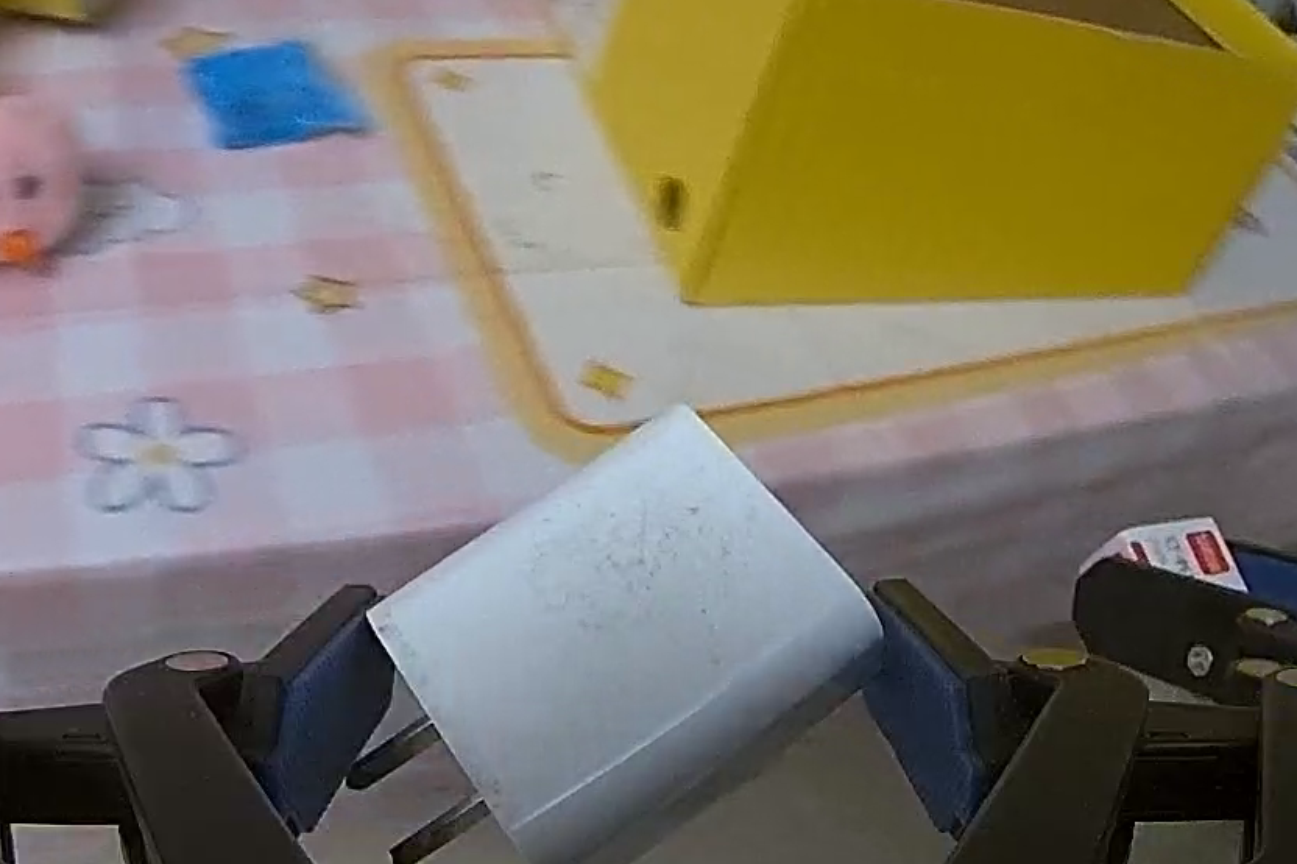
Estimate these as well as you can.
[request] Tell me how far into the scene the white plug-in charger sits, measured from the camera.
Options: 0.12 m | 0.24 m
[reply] 0.12 m
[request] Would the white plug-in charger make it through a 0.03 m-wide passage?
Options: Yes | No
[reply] No
